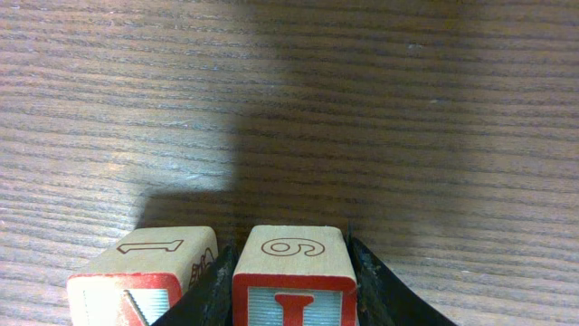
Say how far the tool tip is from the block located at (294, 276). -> 2.1 cm.
